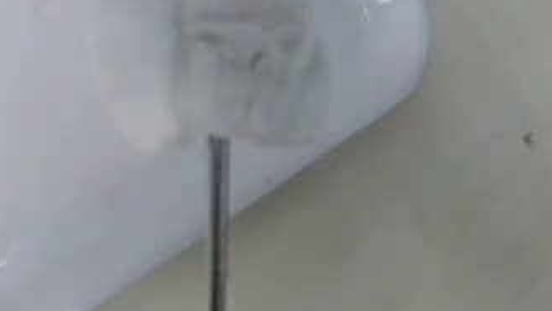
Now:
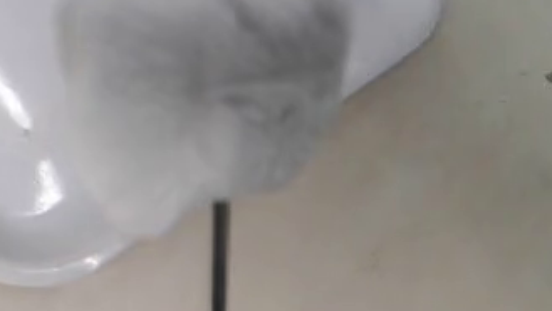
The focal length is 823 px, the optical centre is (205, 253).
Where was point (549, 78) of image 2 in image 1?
[527, 140]
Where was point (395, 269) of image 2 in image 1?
out of view
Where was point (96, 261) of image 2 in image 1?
out of view
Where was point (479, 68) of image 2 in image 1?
[459, 128]
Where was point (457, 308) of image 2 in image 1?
out of view
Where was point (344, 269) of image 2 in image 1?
out of view
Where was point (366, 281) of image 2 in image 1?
out of view
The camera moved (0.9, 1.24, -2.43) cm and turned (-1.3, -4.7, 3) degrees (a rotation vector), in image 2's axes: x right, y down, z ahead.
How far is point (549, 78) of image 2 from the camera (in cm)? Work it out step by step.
Match in image 1: (527, 140)
Lens distortion: small
Corrected for the turn = (527, 140) rotated by (1.3, 4.7, -3) degrees = (602, 97)
Shift in x = 602 − 549 = 53 px
Pixels from centre = 602 − 205 = 397 px
Depth = (focal length × move right − pixels from centre × move ahead) / shift = (823 × 0.9 − 397 × (-2.43)) / 53 = (740.7 − (-964.71)) / 53 = 1705.41 / 53 = 32.2 cm
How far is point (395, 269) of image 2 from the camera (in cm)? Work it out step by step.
Match in image 1: out of view, so can't triangulate
Depth ≈ 27.4 cm
